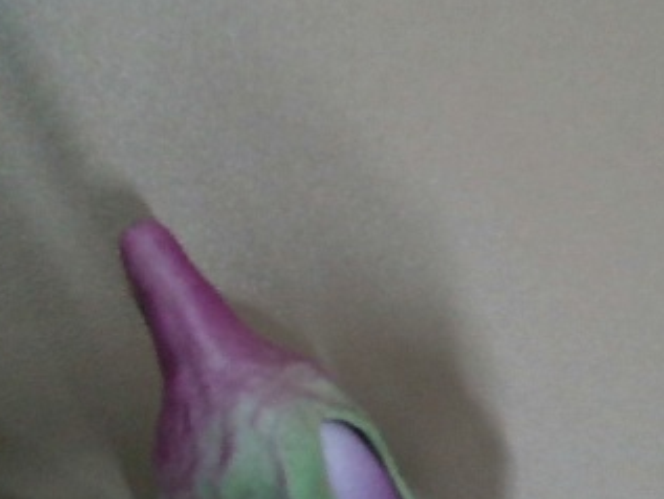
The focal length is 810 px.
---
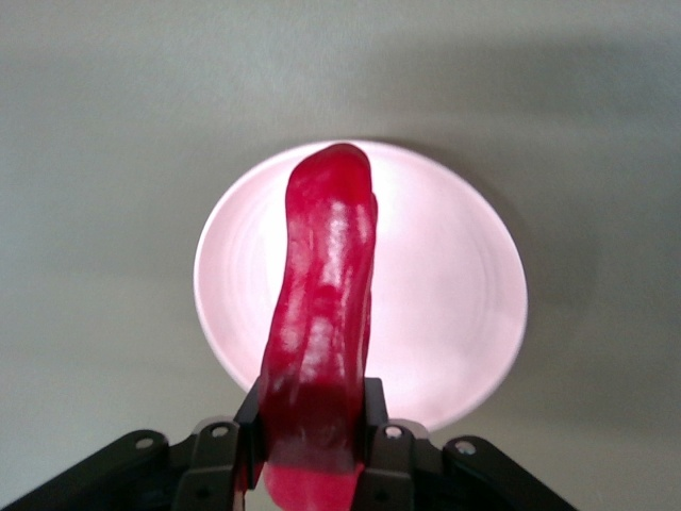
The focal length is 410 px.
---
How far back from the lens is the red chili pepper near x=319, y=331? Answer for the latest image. 11.8 centimetres.
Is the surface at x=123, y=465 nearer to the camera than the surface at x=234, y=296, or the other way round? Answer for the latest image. The surface at x=123, y=465.
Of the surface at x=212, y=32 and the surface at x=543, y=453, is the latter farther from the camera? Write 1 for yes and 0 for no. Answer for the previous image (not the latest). 1
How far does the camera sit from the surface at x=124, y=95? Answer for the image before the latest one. 12.6 centimetres.
